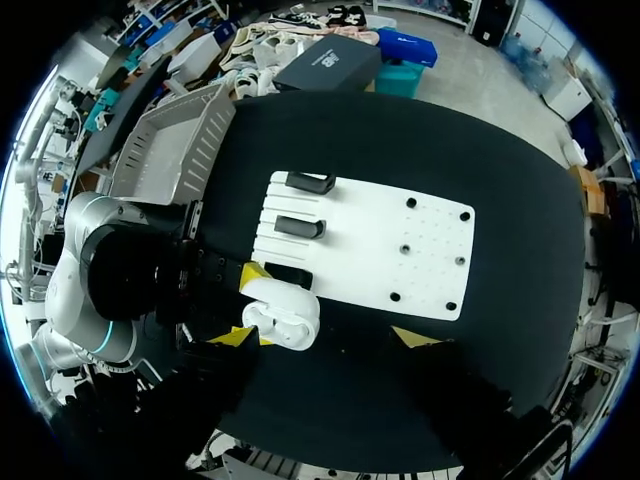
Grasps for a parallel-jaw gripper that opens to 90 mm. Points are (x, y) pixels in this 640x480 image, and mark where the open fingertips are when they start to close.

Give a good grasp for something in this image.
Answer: [[300, 246], [307, 213]]

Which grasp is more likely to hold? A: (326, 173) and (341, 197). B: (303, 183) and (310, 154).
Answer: A

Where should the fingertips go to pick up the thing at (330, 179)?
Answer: [[309, 201], [316, 172]]

